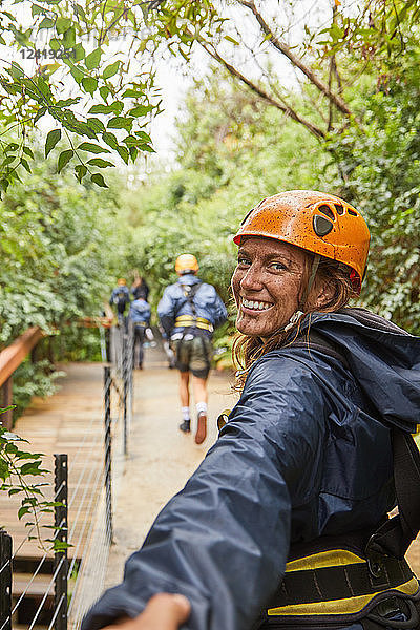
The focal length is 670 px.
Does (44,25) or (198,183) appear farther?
(198,183)

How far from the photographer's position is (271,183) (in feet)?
31.8

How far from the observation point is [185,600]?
82 cm

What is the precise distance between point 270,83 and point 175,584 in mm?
4913

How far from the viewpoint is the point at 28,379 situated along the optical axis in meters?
9.33

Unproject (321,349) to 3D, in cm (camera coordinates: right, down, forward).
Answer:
(25, 8, 148)

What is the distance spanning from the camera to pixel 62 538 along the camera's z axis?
2963 mm

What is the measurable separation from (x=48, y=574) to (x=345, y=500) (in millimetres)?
4137

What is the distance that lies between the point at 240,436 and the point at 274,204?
0.86m

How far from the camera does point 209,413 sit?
9.63 metres

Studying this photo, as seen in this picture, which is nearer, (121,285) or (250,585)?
(250,585)

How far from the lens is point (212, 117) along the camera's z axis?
56.0 feet

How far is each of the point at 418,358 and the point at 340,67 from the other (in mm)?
4908

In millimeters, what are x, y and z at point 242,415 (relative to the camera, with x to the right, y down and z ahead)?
(58, 183, 1218)

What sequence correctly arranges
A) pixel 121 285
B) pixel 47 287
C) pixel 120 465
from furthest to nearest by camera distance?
pixel 121 285 > pixel 47 287 > pixel 120 465

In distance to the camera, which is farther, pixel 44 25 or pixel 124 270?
pixel 124 270

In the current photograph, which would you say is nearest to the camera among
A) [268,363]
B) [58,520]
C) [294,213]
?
[268,363]

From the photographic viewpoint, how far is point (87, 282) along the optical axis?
34.2 feet

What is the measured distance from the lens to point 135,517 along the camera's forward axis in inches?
223

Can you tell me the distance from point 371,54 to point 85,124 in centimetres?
282

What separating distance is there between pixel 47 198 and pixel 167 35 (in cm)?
792

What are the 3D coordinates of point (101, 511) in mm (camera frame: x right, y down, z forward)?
(-895, 1622, 5496)

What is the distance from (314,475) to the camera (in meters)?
1.32
